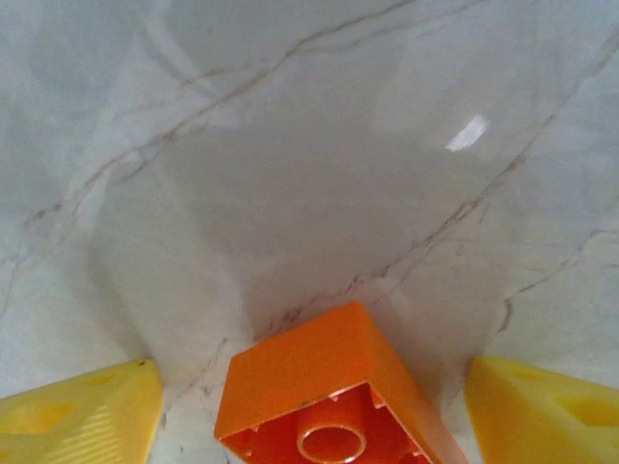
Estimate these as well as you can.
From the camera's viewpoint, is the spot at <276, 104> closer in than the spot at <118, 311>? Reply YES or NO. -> YES
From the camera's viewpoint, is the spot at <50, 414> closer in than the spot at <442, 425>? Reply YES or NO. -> YES
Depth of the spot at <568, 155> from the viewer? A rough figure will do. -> 65 mm
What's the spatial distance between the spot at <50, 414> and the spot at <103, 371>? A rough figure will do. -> 12 mm
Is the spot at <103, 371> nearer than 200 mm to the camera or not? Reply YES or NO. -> YES
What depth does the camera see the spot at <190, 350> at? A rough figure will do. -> 88 mm
